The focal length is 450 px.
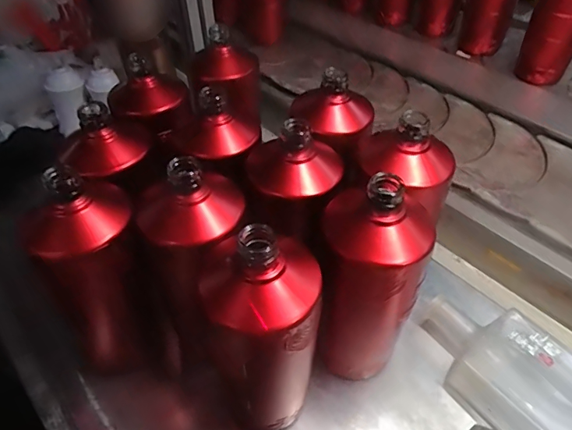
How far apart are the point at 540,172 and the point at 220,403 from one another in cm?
49.8

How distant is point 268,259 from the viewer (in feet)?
0.910

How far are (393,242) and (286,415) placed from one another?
17.8cm

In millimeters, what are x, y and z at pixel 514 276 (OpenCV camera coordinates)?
(259, 70, 523)

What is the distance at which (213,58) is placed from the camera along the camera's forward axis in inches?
20.46

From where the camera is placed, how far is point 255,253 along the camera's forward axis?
273mm

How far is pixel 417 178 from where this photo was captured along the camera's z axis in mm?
383

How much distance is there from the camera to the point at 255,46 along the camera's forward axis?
3.011 feet

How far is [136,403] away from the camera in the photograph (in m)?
0.451

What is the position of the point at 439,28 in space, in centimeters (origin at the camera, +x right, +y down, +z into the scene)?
(32.0, -38.9, 95.4)

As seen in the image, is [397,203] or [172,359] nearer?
[397,203]

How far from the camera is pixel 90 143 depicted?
39.3 centimetres

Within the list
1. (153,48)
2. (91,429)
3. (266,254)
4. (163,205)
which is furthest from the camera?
(153,48)

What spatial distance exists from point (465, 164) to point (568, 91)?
0.293m

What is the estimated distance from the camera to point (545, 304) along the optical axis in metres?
0.516

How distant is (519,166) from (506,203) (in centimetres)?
8.2

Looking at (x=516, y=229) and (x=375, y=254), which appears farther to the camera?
(x=516, y=229)

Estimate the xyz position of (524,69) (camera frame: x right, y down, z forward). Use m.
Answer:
(0.407, -0.247, 0.782)

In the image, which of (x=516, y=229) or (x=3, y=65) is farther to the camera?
(x=3, y=65)

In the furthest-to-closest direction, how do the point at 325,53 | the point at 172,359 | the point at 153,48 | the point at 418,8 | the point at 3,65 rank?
1. the point at 418,8
2. the point at 325,53
3. the point at 3,65
4. the point at 153,48
5. the point at 172,359

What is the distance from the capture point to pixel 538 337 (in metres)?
0.425

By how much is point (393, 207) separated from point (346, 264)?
52 millimetres

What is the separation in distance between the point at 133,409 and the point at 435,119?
578mm
